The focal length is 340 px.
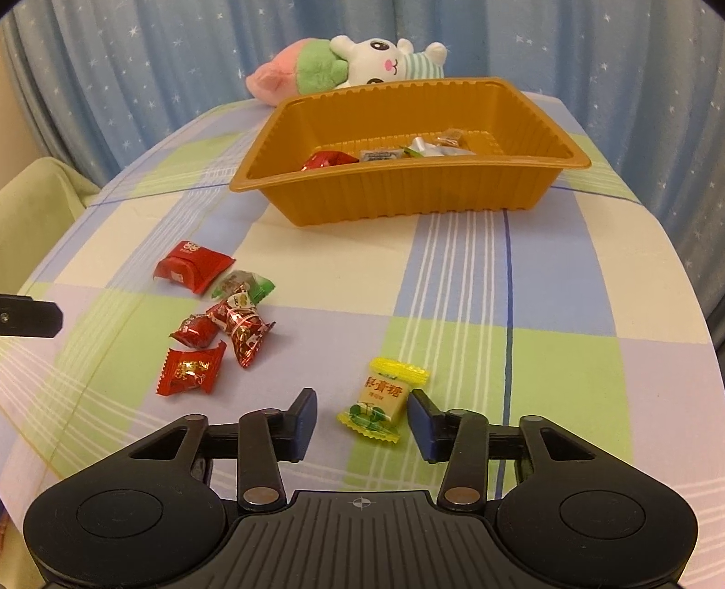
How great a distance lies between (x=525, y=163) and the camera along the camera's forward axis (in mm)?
207

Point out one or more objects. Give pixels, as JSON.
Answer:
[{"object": "light green cushioned seat", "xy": [36, 190]}]

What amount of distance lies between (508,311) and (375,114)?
0.286 metres

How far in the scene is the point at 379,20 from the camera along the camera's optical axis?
20.83 inches

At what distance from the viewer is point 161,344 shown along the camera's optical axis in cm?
22.2

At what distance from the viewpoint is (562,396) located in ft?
0.517

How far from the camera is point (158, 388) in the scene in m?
0.185

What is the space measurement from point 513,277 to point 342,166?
0.138 metres

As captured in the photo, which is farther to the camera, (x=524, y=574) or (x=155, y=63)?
(x=155, y=63)

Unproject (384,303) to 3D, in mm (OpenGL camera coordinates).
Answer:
(14, -6, -220)

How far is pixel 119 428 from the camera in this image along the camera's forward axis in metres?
0.176

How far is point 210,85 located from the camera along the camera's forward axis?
745mm

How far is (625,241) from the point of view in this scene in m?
0.230

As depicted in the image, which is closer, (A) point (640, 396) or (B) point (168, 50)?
(A) point (640, 396)

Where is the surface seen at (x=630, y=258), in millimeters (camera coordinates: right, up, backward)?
(217, 33, -217)

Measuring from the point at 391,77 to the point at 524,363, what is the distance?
46.9 centimetres

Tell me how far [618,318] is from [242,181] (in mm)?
281
